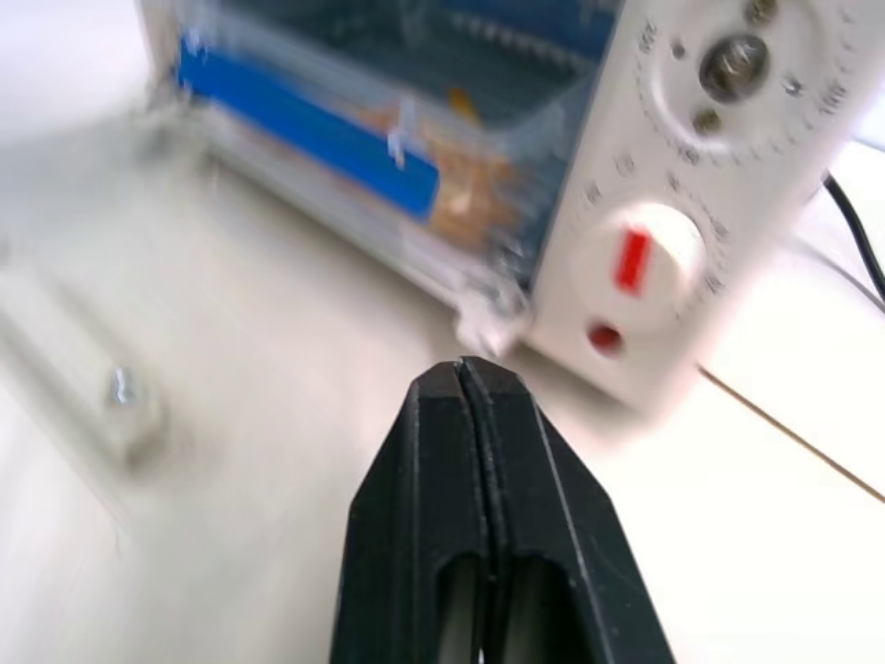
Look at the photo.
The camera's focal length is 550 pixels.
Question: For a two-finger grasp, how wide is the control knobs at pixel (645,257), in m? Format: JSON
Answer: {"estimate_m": 0.04}

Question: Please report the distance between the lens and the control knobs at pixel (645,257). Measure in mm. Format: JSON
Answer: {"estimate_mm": 165}

